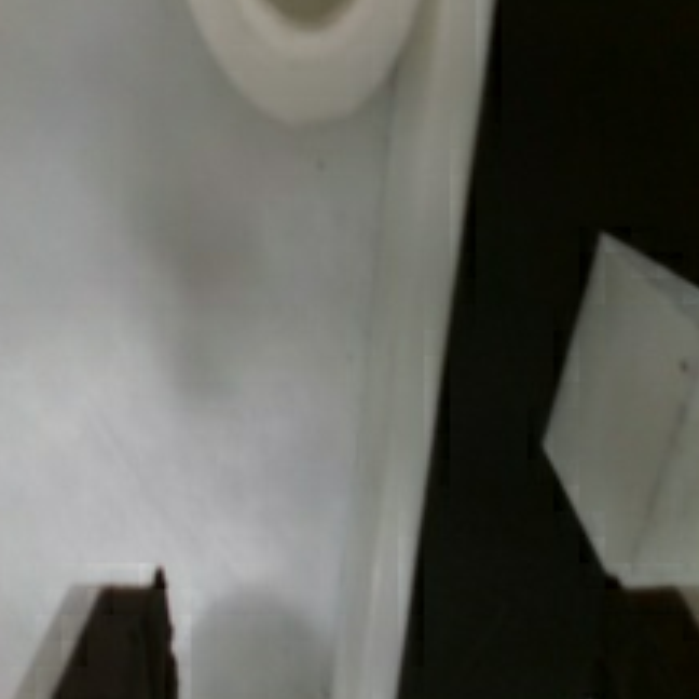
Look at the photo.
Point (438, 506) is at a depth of 0.120 m.
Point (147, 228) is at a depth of 0.097 m.
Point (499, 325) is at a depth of 0.111 m.
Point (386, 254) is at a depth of 0.097 m.
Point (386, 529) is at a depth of 0.086 m.
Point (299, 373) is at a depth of 0.107 m.
